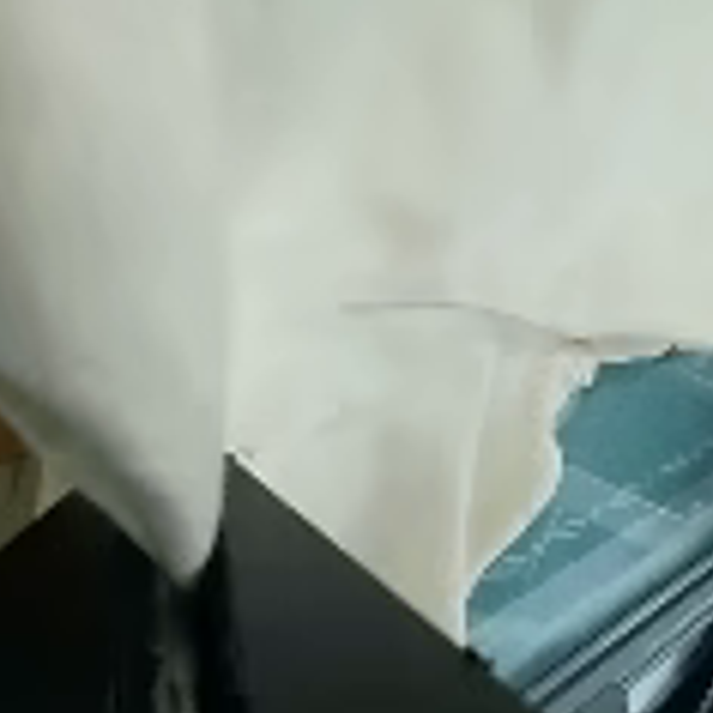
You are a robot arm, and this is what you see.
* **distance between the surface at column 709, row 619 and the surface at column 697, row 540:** 0.058 m
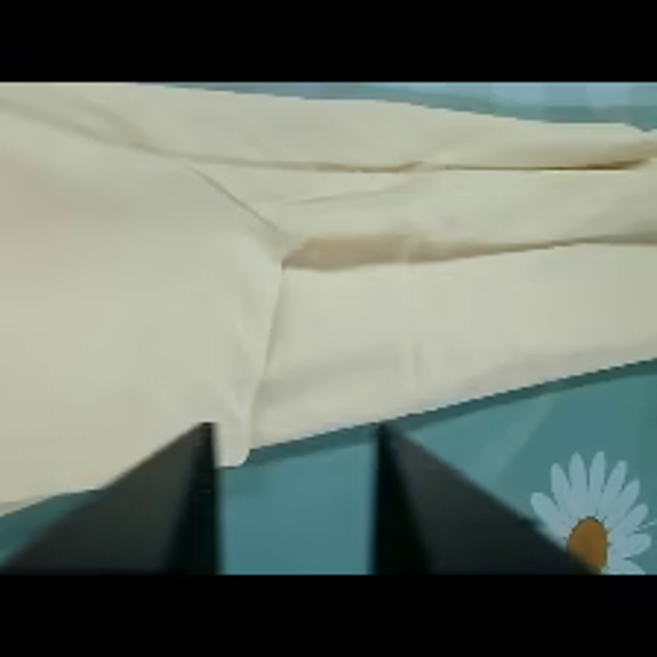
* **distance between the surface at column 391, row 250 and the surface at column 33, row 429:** 0.188 m
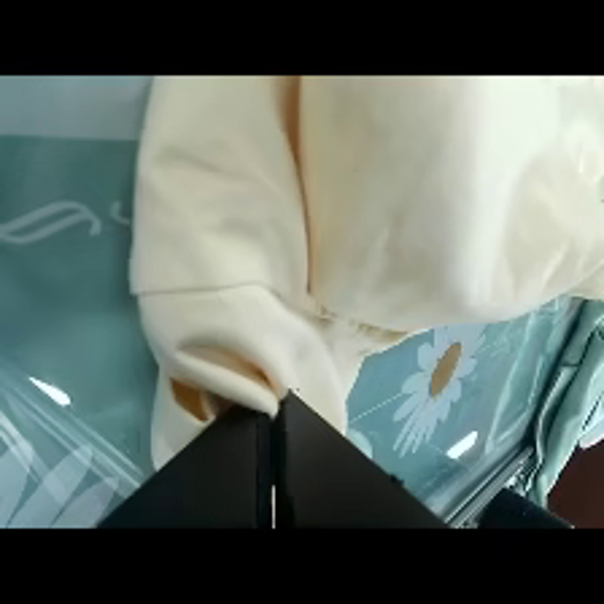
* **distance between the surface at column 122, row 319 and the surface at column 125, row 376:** 0.019 m
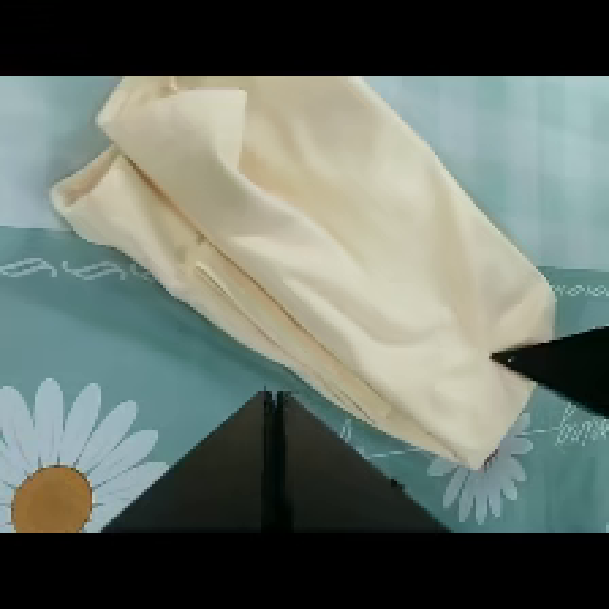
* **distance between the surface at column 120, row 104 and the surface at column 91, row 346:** 0.121 m
